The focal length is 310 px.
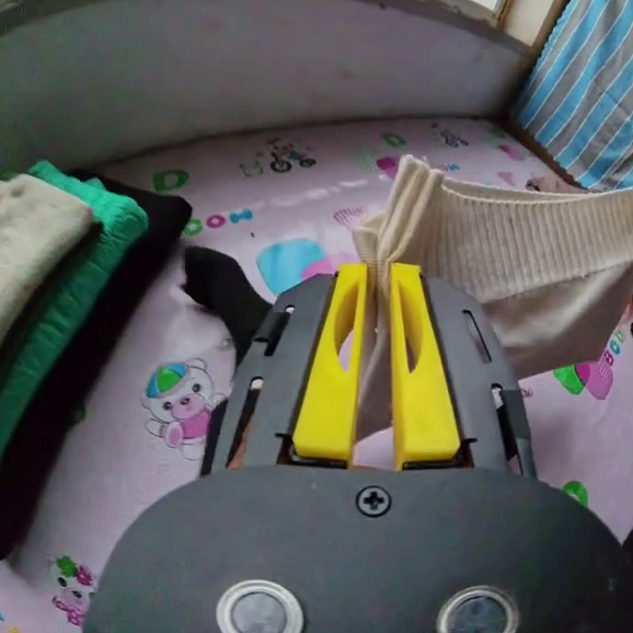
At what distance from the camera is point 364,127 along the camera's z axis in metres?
0.870

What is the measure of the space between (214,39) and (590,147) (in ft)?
4.549

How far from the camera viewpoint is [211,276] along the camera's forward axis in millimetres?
429

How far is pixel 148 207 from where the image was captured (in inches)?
19.17

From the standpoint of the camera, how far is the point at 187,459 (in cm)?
39.1

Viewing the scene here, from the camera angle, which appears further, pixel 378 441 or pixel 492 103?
pixel 492 103

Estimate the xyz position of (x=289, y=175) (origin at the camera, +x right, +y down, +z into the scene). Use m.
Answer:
(-0.074, -0.338, 0.695)

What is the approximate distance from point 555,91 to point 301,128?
1.135m

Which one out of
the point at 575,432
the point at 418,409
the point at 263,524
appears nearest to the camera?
the point at 263,524

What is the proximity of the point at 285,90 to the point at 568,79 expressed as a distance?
119.8 cm

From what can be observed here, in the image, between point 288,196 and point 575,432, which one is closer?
point 575,432

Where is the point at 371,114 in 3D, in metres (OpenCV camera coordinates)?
(0.174, -0.695, 0.895)

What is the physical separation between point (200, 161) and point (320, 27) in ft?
1.566

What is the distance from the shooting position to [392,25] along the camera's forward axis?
0.615m

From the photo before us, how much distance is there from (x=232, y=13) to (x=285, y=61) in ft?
0.663

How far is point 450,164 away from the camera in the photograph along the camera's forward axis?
2.726 feet

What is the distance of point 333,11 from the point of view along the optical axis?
539 millimetres

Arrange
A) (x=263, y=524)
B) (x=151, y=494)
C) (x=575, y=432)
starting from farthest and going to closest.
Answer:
(x=575, y=432)
(x=151, y=494)
(x=263, y=524)

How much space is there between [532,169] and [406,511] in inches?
54.63

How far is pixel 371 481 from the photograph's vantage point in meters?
0.055

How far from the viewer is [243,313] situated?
15.73 inches

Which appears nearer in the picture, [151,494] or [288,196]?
[151,494]

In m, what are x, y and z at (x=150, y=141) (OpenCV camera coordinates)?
(-0.458, -0.434, 0.668)
